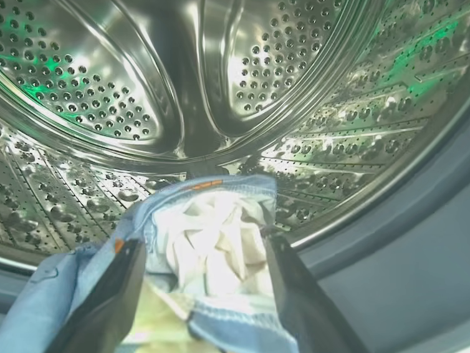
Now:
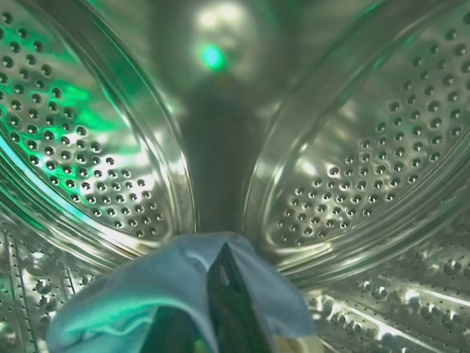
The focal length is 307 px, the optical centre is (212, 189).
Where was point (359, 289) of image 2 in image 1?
[308, 125]
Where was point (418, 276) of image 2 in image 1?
[343, 97]
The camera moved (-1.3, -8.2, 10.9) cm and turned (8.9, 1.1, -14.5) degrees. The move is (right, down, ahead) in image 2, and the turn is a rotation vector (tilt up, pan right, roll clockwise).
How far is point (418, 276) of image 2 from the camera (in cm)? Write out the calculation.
In image 1: (343, 97)
Lens distortion: too large to triangulate
Estimated depth ~ 24.5 cm
